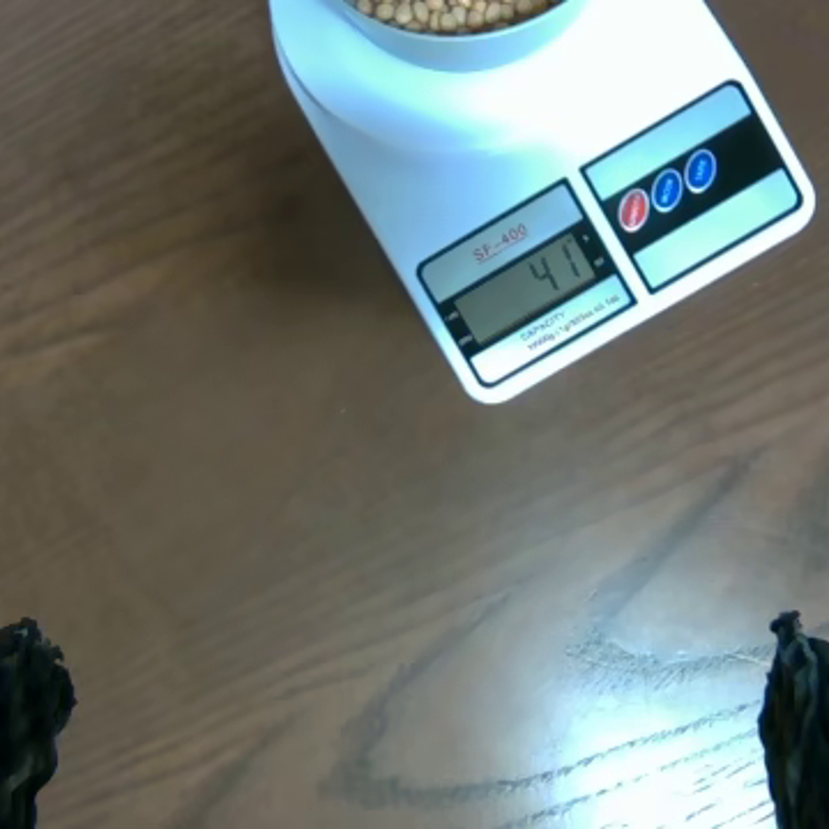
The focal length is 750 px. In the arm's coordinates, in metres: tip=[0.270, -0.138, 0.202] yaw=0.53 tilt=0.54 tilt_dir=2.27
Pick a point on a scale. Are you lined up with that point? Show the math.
Scale: at (542, 162)
Spot straight below the gripper: (467, 538)
Gap right in the image ≈ 0.027 m
Gap up in the image ≈ 0.144 m
Image right, in the arm's axes = (cos(yaw), sin(yaw)) = (cos(0.53), sin(0.53)) = (0.863, 0.506)
Image up, in the arm's axes = (-sin(yaw), cos(yaw)) = (-0.506, 0.863)
Move = gap right × image right + gap up × image up = 0.027 × (0.863, 0.506) + 0.144 × (-0.506, 0.863) = (-0.050, 0.138) m
Goal = tip + move = (0.270, -0.138) + (-0.050, 0.138) = (0.220, 0.000) m
Length of the move = √((-0.050)² + 0.138²) = 0.147 m
Lined up (within 0.02 m)? 0.147 ≥ 0.02, so no
